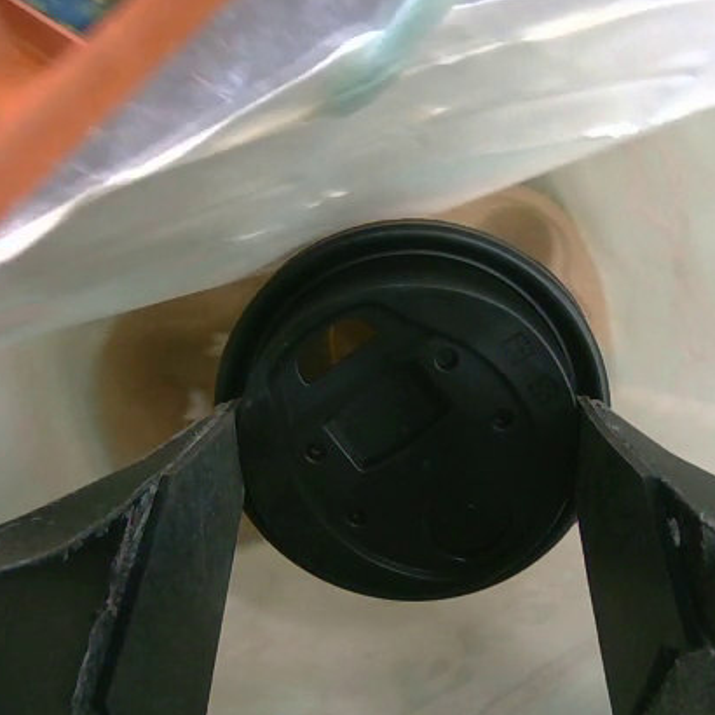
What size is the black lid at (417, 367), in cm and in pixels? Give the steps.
Physical span ≈ 8.1 cm
Edges: (356, 589), (456, 228)
Apparent span = √((456 − 356)² + (589 − 228)²) = 375 px
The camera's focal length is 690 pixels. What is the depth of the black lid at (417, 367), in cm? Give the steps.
Distance = focal length × physical span ÷ apparent span = 690 × 8.1 ÷ 375 = 14.9 cm
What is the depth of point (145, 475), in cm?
10.1
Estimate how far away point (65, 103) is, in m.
0.398
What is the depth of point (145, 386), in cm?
36.9
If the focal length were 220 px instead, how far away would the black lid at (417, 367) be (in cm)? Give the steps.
Distance = focal length × physical span ÷ apparent span = 220 × 8.1 ÷ 375 = 4.8 cm
